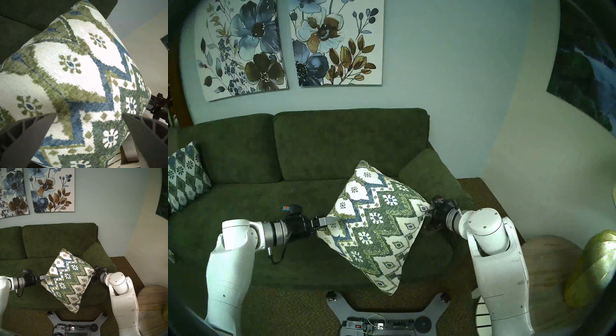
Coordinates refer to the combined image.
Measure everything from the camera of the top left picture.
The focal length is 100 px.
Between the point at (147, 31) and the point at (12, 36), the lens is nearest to the point at (12, 36).
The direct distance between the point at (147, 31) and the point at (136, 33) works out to 15.9 cm.
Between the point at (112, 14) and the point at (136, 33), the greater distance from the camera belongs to the point at (136, 33).
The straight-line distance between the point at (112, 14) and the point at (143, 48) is 65.3 cm.
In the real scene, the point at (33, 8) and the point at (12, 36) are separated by 17.2 cm, point to point.
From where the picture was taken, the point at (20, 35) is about 41.3 cm away.
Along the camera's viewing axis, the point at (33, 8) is 42.7 cm out.
